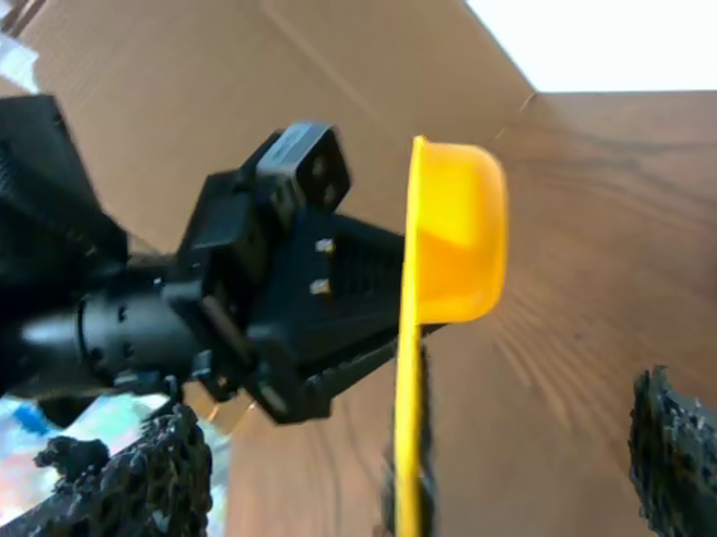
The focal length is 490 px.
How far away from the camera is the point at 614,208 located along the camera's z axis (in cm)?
47.1

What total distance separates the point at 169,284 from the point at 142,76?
2.125ft

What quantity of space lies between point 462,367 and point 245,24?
554 mm

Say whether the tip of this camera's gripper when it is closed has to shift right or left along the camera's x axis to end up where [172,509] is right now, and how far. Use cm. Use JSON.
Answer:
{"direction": "left", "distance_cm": 4.1}

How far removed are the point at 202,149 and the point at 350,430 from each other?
458 mm

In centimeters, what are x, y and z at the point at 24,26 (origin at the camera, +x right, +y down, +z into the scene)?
(-42.8, -31.3, 65.7)

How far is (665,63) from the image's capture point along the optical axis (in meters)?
0.490

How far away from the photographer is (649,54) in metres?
0.501

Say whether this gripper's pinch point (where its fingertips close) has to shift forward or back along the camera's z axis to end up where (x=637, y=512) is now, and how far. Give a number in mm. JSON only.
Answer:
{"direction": "back", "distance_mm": 18}

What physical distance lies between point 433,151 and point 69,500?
0.128 metres

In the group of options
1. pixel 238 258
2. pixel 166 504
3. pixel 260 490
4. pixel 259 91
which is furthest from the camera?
pixel 259 91

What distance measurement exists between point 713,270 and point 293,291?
33.8cm

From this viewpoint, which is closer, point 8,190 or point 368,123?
point 8,190

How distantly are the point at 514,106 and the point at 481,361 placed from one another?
493 mm

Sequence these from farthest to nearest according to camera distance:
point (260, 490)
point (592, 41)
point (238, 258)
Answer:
point (260, 490)
point (592, 41)
point (238, 258)

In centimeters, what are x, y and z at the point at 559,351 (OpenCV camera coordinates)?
(17.8, 7.3, 41.5)

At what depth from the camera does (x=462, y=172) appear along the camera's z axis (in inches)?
5.88

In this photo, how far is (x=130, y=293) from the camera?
0.195 m

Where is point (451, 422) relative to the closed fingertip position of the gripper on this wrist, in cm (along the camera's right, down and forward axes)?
(8.3, 11.6, 37.1)

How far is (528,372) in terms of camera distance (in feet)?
1.408

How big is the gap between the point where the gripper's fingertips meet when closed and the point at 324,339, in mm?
78

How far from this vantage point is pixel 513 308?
1.641ft

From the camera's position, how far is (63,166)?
19.6 cm

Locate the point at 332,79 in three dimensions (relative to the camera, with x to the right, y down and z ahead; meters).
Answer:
(-0.038, -0.285, 0.732)

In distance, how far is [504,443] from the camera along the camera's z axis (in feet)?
1.312

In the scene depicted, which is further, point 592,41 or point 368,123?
point 368,123

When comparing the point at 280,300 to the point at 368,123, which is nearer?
the point at 280,300
